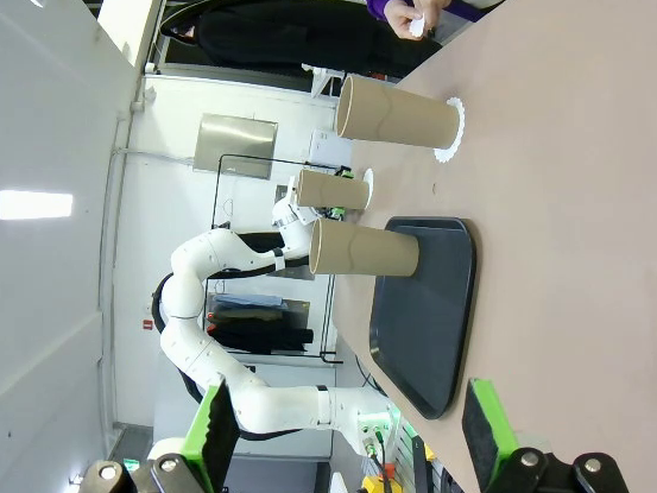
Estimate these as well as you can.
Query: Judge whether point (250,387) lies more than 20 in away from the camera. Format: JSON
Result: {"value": true}
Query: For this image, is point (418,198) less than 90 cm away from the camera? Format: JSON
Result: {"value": true}
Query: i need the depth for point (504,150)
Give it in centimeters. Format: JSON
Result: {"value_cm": 44.6}
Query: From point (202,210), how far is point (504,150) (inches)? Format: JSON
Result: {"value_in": 155.7}
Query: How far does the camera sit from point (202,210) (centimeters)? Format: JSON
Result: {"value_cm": 412.3}
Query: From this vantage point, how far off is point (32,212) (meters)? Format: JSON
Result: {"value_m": 2.292}
